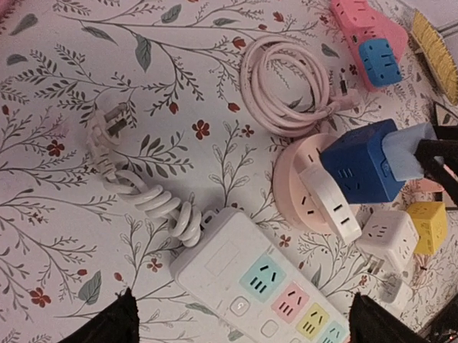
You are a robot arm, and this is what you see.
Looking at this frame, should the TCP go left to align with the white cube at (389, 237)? no
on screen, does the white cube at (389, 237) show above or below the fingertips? above
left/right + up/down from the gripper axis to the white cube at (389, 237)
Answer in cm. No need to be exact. 16 cm to the right, 8 cm down
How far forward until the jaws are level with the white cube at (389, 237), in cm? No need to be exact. roughly 14 cm
